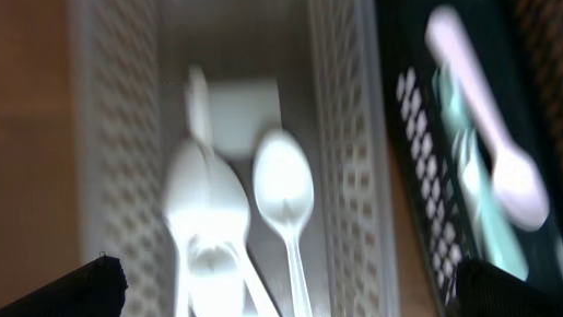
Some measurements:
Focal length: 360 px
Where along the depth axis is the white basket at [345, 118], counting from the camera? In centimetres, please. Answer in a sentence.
The distance between the camera and the white basket at [345, 118] comes out to 24.4 centimeters.

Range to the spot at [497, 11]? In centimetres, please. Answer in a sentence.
The depth at the spot at [497, 11] is 24.0 centimeters.

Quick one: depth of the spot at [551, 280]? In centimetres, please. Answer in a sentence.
The distance between the camera and the spot at [551, 280] comes out to 24.1 centimeters.

